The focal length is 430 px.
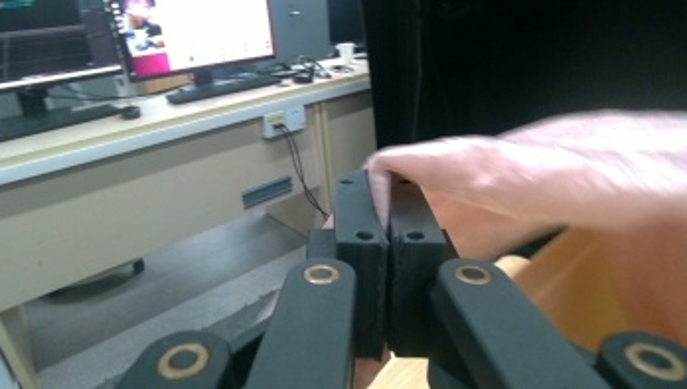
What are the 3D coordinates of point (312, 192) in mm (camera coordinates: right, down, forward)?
(-128, -10, 1772)

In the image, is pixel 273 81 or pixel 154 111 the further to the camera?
pixel 273 81

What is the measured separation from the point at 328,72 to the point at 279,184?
0.562 meters

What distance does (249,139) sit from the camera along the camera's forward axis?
1478 mm

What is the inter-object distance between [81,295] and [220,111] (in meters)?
1.014

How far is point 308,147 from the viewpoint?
165.1cm

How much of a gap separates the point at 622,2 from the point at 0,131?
1.758 metres

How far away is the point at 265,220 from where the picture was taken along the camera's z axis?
2.207m

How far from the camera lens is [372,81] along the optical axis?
1.444m

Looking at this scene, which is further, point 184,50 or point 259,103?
point 184,50

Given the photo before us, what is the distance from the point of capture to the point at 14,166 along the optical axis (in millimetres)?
1041

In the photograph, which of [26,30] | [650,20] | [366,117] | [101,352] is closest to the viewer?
[650,20]

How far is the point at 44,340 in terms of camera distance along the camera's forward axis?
4.884ft

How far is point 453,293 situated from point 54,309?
6.573 ft

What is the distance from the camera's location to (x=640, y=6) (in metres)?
1.034

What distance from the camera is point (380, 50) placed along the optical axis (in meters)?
1.409

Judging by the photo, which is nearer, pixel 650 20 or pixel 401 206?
pixel 401 206

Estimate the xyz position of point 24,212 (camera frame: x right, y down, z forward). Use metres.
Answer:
(-0.856, 0.048, 1.110)

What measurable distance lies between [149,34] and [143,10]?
0.263 feet

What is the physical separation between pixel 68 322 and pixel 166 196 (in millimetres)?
698

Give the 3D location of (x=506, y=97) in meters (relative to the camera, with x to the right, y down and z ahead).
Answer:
(0.525, -0.314, 1.391)

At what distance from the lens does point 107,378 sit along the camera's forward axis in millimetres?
1316

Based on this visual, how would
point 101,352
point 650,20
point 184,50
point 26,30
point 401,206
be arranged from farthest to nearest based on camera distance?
point 184,50, point 101,352, point 26,30, point 650,20, point 401,206
